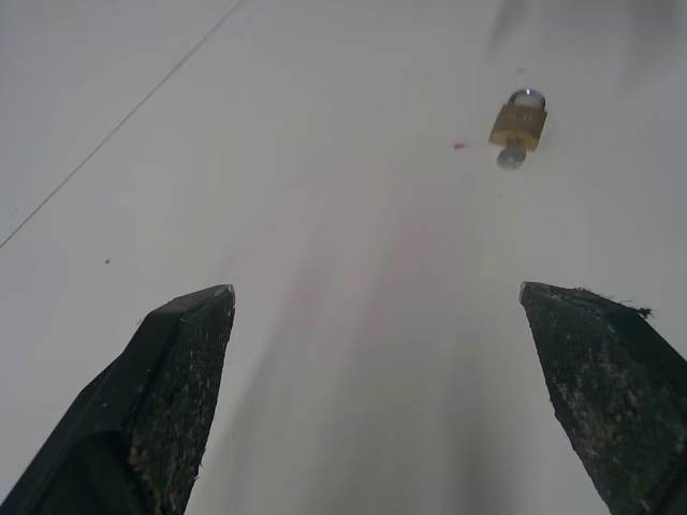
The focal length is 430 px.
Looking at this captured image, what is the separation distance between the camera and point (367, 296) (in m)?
0.176

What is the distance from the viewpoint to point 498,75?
246 millimetres

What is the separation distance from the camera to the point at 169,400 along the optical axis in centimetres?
6.6

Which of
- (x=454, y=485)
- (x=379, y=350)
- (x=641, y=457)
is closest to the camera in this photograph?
(x=641, y=457)

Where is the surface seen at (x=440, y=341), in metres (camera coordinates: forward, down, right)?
(0.159, 0.031, 0.037)

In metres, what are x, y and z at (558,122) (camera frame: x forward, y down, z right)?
(0.221, -0.072, 0.114)

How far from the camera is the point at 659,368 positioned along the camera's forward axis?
63mm

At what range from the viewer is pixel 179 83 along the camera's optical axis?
0.927 feet

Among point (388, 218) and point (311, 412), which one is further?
point (388, 218)

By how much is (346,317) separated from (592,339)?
0.107 m

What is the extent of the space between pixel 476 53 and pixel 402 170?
10.9 cm

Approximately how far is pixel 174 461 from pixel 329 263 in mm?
125

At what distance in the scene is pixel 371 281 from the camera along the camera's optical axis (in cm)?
18.0

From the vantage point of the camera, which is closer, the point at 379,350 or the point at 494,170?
the point at 379,350

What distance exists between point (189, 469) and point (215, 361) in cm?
2.2

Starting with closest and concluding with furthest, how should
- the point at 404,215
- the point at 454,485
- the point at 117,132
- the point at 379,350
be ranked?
the point at 454,485 → the point at 379,350 → the point at 404,215 → the point at 117,132

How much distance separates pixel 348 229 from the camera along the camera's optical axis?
19.7 cm

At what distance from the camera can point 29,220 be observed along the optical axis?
0.721ft

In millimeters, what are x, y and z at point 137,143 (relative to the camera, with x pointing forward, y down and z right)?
(248, -69, -121)

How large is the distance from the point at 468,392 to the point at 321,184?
0.121 metres

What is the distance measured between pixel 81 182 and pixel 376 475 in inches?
8.47

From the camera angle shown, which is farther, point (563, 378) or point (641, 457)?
point (563, 378)

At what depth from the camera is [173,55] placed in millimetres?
306
